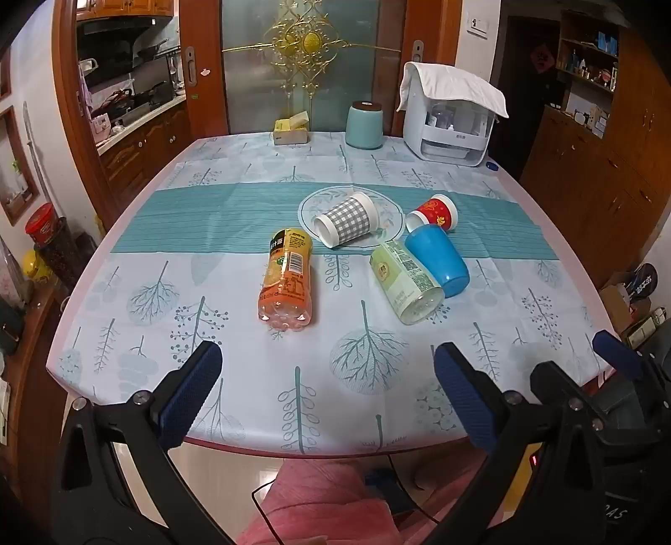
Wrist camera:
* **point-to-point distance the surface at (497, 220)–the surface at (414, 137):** 14.0 inches
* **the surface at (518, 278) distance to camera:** 15.8 inches
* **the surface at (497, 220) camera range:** 20.7 inches
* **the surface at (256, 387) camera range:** 10.6 inches
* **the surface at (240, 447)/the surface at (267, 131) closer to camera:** the surface at (240, 447)
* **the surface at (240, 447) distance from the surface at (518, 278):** 21.0 inches
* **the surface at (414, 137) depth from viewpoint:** 27.1 inches
